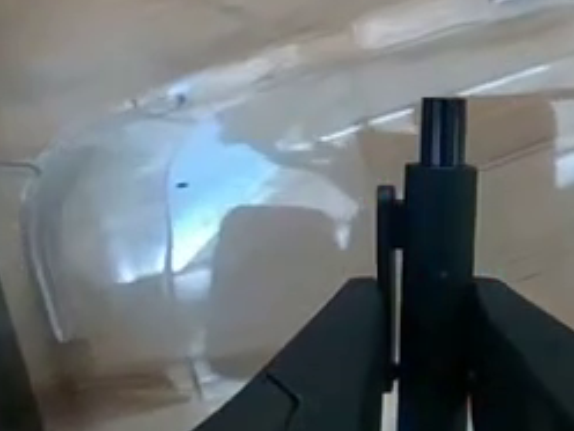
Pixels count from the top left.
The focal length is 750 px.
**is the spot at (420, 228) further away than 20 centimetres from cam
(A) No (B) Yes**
(A)

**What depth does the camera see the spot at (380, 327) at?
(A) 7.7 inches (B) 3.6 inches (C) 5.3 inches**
(B)

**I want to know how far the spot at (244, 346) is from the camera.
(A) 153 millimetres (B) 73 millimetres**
(A)

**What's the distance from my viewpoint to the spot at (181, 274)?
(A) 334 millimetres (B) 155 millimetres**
(B)

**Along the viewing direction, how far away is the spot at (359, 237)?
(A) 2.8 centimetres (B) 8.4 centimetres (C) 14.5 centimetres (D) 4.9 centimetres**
(C)

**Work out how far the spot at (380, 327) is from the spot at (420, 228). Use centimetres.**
1.6 centimetres

